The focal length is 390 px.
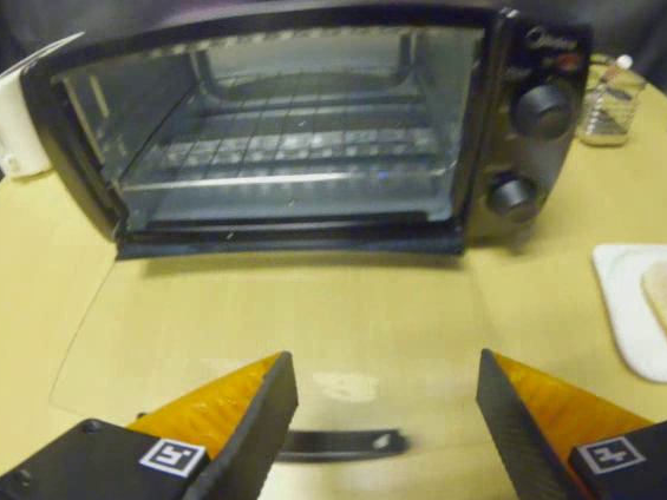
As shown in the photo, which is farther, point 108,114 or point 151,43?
point 108,114

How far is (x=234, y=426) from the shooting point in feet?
0.32

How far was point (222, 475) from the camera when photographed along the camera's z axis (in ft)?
0.24

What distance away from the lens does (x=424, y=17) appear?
0.467ft

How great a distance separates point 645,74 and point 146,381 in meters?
1.00

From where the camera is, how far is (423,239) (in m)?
0.27

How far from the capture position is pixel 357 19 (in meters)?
0.15

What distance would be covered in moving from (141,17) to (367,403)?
773 mm

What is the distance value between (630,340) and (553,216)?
0.15 metres

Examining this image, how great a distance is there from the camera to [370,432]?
20.5cm

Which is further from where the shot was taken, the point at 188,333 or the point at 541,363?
the point at 188,333

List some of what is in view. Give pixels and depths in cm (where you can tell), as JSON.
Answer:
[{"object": "white box", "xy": [5, 116]}, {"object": "white plate", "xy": [622, 328], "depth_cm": 21.7}, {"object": "glass jar", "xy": [609, 104]}, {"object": "black toaster oven", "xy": [294, 120]}, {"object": "dark door handle", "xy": [340, 443], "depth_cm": 20.2}]

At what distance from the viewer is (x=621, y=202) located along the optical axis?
0.31m

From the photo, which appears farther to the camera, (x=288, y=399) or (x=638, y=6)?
(x=638, y=6)

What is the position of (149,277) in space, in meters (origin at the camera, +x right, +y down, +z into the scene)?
(-0.152, 0.029, 0.292)

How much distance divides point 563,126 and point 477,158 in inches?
2.26

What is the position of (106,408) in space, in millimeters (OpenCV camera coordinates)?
(-166, 131, 217)

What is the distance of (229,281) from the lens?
28.6 cm
